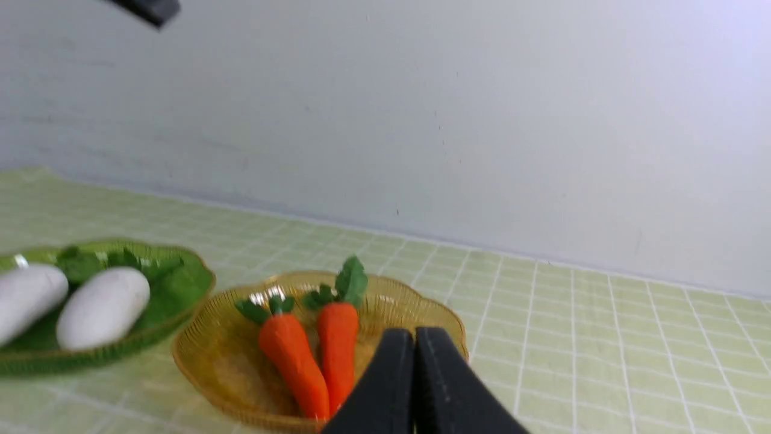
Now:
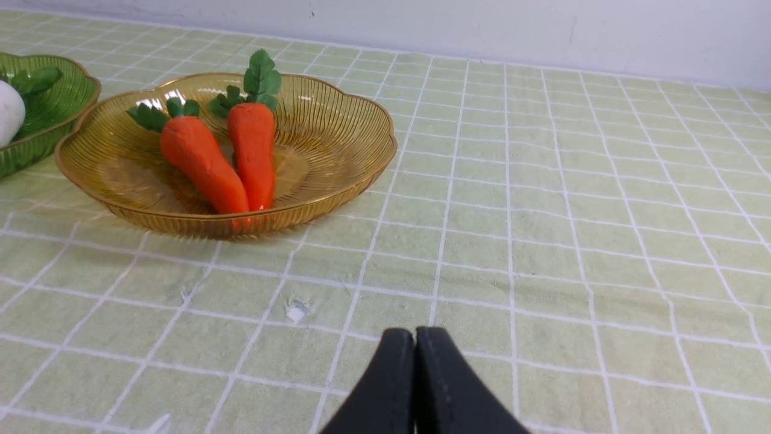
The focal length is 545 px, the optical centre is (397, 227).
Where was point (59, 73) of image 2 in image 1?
[181, 262]
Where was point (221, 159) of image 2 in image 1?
[310, 359]
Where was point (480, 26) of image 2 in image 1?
[548, 233]
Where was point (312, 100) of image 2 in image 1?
[392, 300]
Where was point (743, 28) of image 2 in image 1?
out of view
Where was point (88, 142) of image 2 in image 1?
[199, 331]
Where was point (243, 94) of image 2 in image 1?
[334, 291]
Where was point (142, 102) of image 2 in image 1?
[248, 296]
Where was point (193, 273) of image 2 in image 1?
out of view
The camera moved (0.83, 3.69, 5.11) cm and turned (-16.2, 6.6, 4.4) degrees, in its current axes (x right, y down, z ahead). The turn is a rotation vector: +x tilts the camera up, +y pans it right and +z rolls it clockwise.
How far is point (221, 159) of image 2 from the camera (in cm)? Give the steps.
In image 1: (310, 359)
Lens distortion: small
Without the rotation = (310, 359) rotated by (16.2, -6.6, -4.4) degrees = (252, 212)
Parallax in y = 212 − 159 = 53 px
Pixels from centre = 212 − 227 = -15 px
Depth = (focal length × move down − pixels from centre × move ahead) ÷ parallax = (545 × 3.69 − (-15) × 5.11) ÷ 53 = (2011.05 − (-76.65)) ÷ 53 = 2087.7 ÷ 53 = 39.4 cm
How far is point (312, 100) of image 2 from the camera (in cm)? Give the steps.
In image 1: (392, 300)
Lens distortion: small
Without the rotation = (392, 300) rotated by (16.2, -6.6, -4.4) degrees = (328, 147)
Parallax in y = 147 − 100 = 47 px
Pixels from centre = 147 − 227 = -80 px
Depth = (focal length × move down − pixels from centre × move ahead) ÷ parallax = (545 × 3.69 − (-80) × 5.11) ÷ 47 = (2011.05 − (-408.8)) ÷ 47 = 2419.85 ÷ 47 = 51.5 cm
